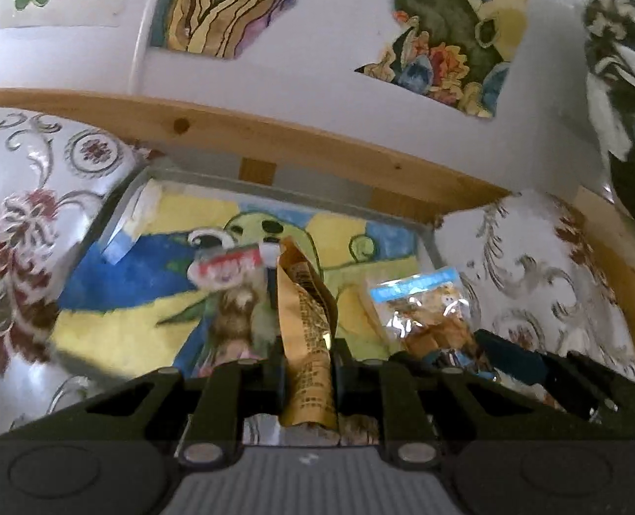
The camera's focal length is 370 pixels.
[request] Looking at this photo, would you say the surface at <290, 187> is nearer to the camera than the surface at <212, 197>? Reply YES or NO.
[reply] NO
[request] Looking at this photo, would you say the surface at <435, 304> is nearer to the camera than the surface at <458, 212>? Reply YES or NO.
[reply] YES
[request] Q: distance between the surface at <377, 55> and the surface at <19, 100>?
[reply] ~50.7cm
[request] Please tell me the depth of the surface at <377, 55> as seen from the camera.
[reply] ~45.3cm
[request] Let me check the distance from the surface at <290, 187> to the surface at <610, 127>.
[reply] ~47.4cm
[request] I'm wondering how far the surface at <212, 197> is from the surface at <458, 212>.
[reply] ~31.3cm
[request] For this image, determine the depth of the surface at <19, 100>.
[reply] ~33.1cm
